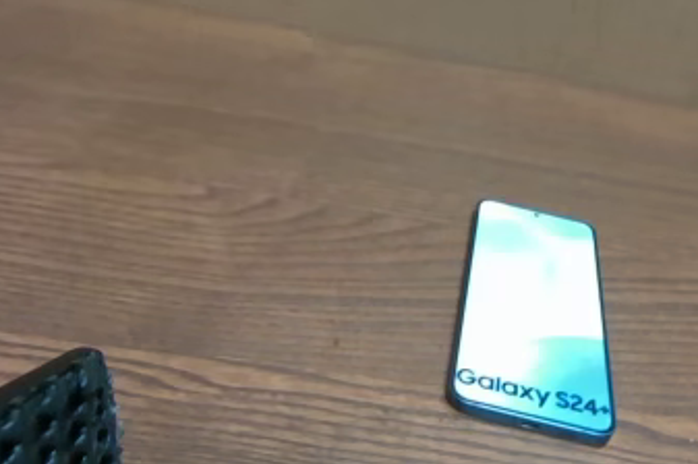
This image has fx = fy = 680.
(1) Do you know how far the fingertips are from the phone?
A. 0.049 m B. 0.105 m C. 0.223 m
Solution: C
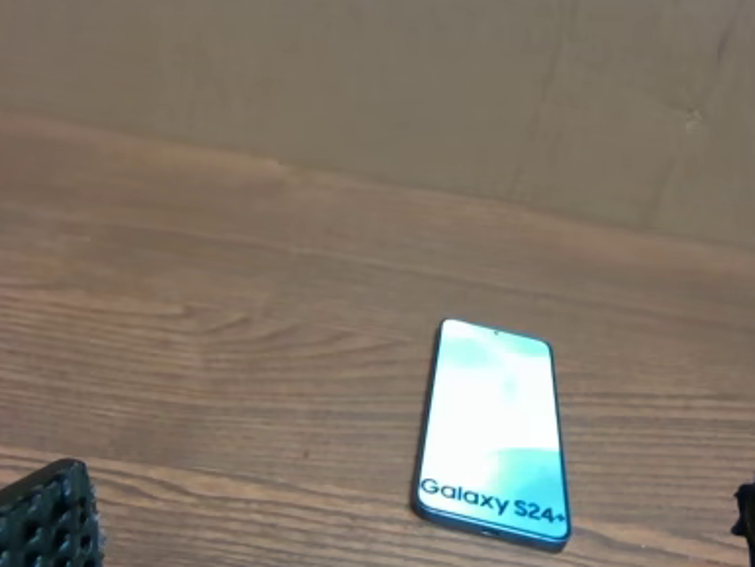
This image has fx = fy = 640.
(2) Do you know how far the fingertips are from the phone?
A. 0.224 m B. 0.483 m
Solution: A
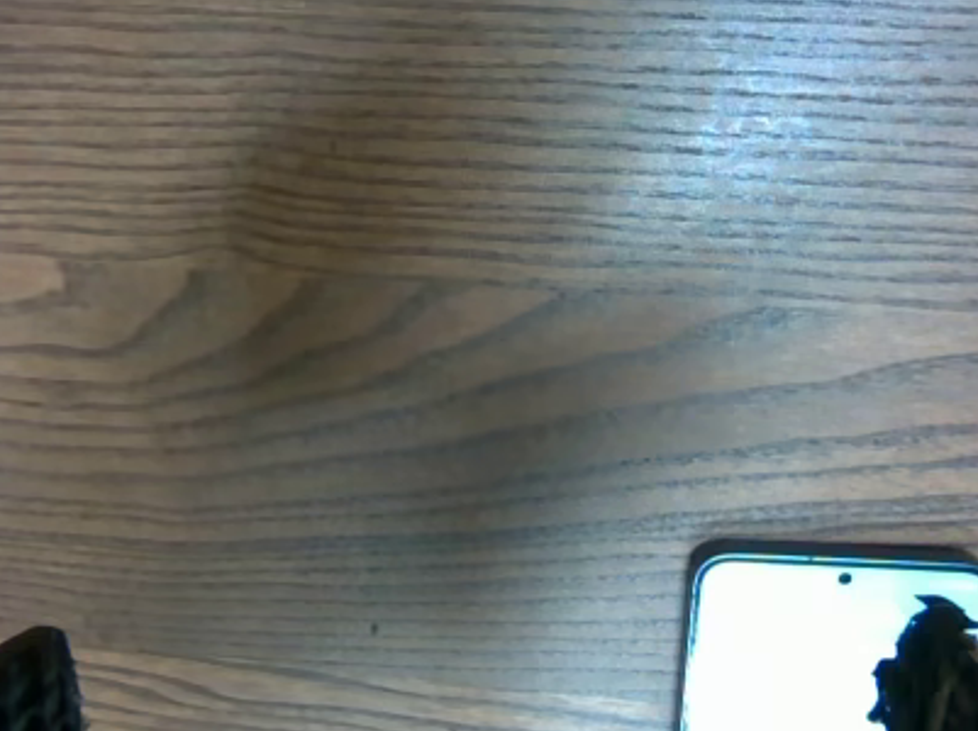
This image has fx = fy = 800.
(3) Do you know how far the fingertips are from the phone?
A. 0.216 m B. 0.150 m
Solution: B
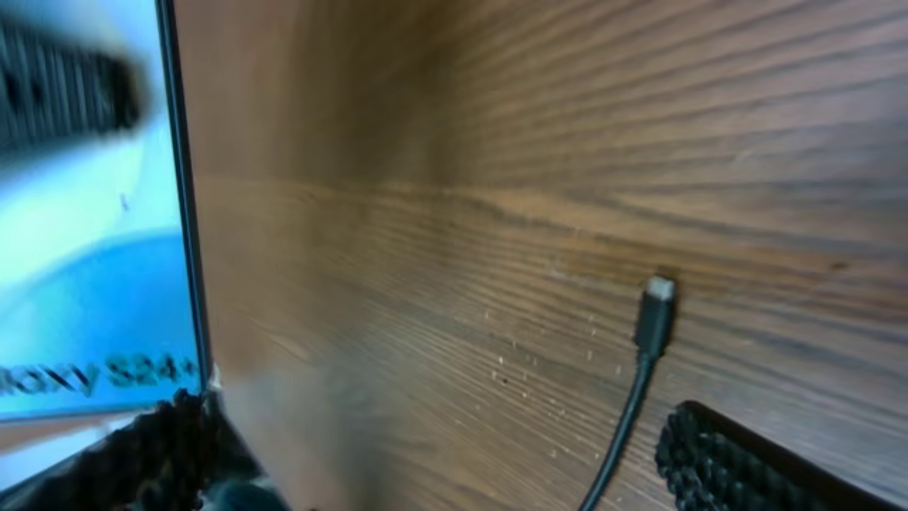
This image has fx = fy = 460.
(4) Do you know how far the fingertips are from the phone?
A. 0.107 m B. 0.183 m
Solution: A
